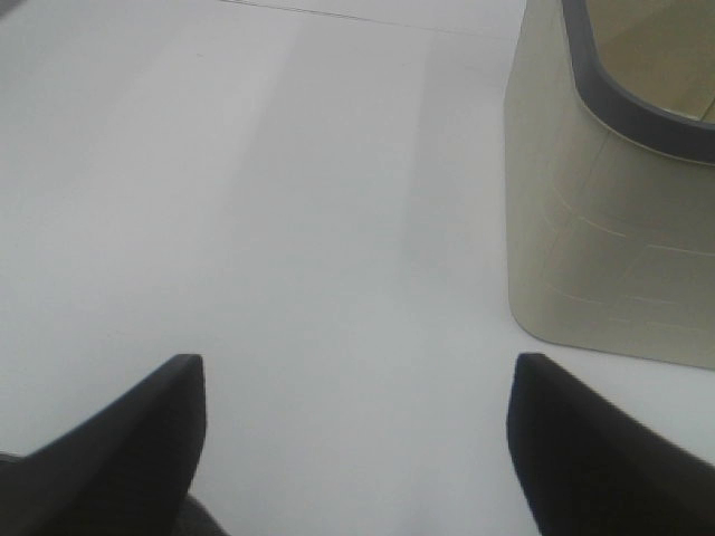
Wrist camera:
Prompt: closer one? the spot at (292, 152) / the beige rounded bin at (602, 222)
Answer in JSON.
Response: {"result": "beige rounded bin at (602, 222)"}

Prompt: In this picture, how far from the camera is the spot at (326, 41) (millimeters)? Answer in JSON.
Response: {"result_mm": 648}

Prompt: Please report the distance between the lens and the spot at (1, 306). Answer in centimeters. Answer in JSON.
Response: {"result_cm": 40.4}

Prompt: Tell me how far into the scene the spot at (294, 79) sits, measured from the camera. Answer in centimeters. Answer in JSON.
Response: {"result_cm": 59.8}

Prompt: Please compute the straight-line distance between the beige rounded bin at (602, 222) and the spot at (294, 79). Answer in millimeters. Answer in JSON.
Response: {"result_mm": 393}

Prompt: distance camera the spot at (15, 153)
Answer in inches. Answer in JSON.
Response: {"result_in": 20.0}

